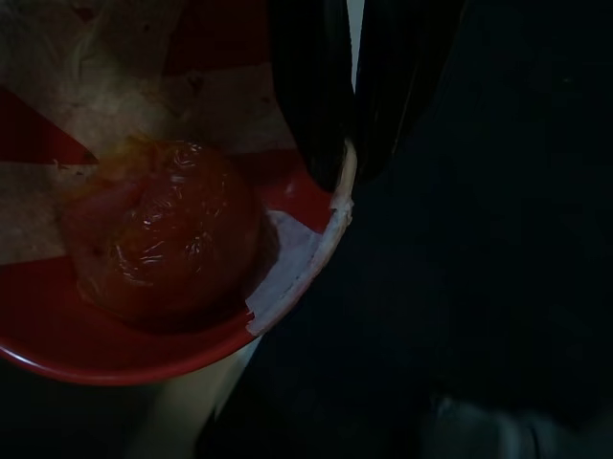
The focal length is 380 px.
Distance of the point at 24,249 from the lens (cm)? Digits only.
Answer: 14.2
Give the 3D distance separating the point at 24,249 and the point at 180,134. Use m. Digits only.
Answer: 0.078
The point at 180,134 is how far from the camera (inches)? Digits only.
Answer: 6.8
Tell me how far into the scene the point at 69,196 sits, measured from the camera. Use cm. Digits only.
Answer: 15.9
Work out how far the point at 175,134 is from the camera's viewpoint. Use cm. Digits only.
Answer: 17.4
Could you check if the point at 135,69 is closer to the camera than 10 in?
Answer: Yes.
